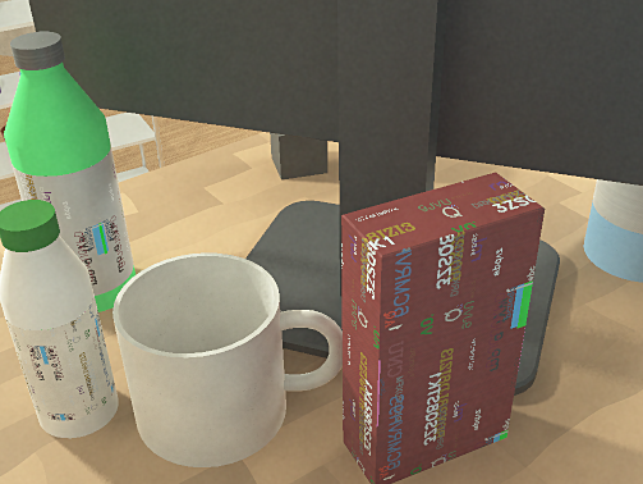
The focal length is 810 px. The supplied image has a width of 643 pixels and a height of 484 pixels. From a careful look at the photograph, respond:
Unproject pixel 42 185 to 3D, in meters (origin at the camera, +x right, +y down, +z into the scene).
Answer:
(-0.176, -0.036, 0.506)

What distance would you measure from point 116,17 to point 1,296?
210 millimetres

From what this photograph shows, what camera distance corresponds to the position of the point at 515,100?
47.0 centimetres

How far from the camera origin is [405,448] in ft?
1.41

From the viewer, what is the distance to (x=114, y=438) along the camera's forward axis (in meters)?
0.47

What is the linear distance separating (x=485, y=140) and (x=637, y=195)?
0.13 m

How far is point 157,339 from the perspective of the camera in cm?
49.3

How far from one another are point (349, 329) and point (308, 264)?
18.9cm

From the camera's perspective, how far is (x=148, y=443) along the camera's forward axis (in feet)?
1.51

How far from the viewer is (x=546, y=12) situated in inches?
17.25

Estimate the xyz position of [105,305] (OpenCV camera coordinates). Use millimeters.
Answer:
(-153, 45, 567)

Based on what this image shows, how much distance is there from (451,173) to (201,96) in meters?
0.27

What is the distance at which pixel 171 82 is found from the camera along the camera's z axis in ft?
1.79

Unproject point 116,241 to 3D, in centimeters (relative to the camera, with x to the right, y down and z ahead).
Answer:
(-14.1, 0.0, 55.3)

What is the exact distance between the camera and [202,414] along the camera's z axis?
427mm

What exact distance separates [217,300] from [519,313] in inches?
7.25

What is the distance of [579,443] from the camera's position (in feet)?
1.52
